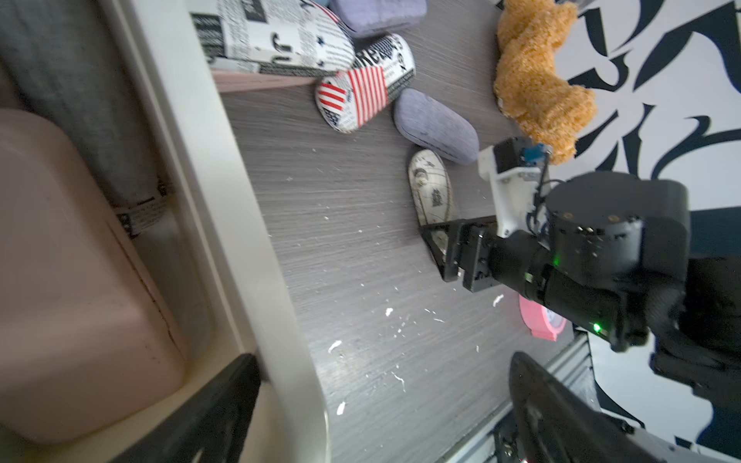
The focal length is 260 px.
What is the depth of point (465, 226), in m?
0.270
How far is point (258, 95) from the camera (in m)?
0.255
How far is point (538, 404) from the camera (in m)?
0.077
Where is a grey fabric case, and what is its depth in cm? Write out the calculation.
Pixel: (428, 122)
Edge pixels: (427, 147), (449, 108)
Size in pixels = √((449 - 427)² + (147 - 108)²) = 45 px
Actual size ≈ 6.5 cm
Distance = focal length · actual size / size in pixels = 260 · 6.5 / 45 = 37.6 cm
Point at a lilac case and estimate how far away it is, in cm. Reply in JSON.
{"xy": [369, 18], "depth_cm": 31.7}
